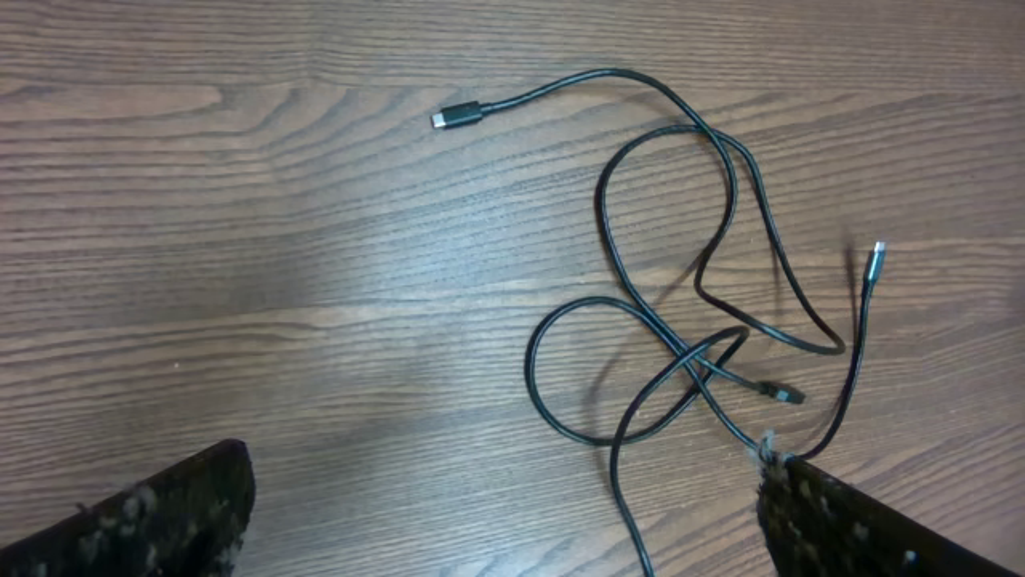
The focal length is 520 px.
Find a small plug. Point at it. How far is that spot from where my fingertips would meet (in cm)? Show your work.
Where the fingertips would meet: at (508, 474), depth ~ 9.5 cm
Small plug: at (460, 114), depth ~ 30.9 cm
Forward = object depth - fingertip depth = 30.9 - 9.5 = 21.4 cm
Right of the fingertips ~ -3.1 cm
Down from the fingertips ~ -13.7 cm
Distance = sqrt(forward**2 + right**2 + down**2) = sqrt(21.4**2 + (-3.1)**2 + (-13.7)**2) = 25.6 cm
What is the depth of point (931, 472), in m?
0.416
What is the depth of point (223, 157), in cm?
27.8
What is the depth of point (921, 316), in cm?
41.6
